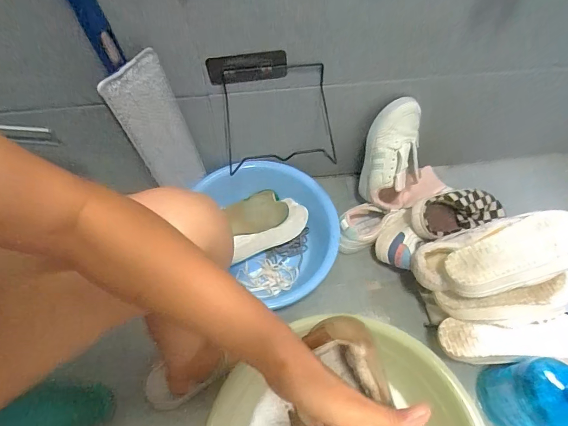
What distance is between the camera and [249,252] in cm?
78.2

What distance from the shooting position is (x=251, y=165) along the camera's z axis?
0.811 m

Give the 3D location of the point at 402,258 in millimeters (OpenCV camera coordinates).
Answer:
(240, 92, 737)

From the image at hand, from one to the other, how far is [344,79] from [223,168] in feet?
1.042

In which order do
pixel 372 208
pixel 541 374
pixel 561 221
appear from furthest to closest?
1. pixel 372 208
2. pixel 561 221
3. pixel 541 374

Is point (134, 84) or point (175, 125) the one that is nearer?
point (134, 84)

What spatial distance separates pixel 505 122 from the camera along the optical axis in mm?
862

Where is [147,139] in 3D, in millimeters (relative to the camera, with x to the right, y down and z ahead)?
(-256, -139, 681)

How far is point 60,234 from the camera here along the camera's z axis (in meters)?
0.265

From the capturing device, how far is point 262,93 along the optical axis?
663 mm

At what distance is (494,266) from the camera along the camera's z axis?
1.952 feet

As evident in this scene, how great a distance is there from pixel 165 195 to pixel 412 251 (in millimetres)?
528

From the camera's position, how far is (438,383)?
1.776ft

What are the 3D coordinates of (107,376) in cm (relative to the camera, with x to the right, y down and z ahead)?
(-33.8, 31.3, 69.6)

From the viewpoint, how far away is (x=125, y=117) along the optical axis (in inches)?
22.28

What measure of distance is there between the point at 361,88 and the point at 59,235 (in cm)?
58.4

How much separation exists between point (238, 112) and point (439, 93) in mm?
411

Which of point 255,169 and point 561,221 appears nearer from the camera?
point 561,221

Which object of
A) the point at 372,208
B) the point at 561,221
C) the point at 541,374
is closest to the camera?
the point at 541,374

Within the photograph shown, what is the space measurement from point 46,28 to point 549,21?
0.823m

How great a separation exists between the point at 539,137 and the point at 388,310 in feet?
1.939

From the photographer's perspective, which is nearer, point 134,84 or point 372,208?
point 134,84

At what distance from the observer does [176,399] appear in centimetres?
66.9
